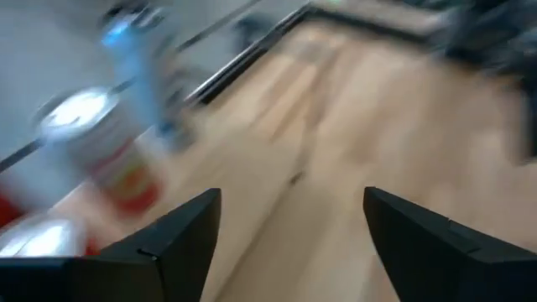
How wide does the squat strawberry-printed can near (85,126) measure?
50 mm
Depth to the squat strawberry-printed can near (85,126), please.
191 mm
